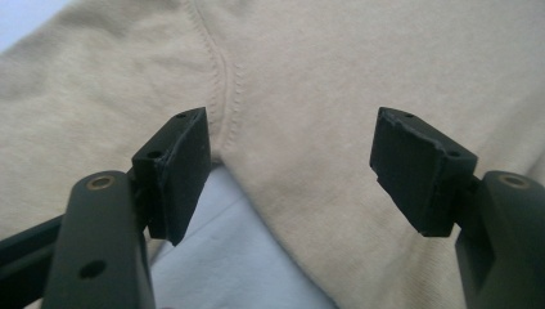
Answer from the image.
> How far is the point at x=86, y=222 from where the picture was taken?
Relative to the camera, the point at x=86, y=222 sits at a depth of 62 millimeters.
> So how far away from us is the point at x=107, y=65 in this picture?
The point at x=107, y=65 is at a depth of 222 millimeters.
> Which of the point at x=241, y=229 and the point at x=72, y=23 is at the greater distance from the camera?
Comparing how far the point at x=241, y=229 and the point at x=72, y=23 are from the camera, the farther is the point at x=72, y=23.
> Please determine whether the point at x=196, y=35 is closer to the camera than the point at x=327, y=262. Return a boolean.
false
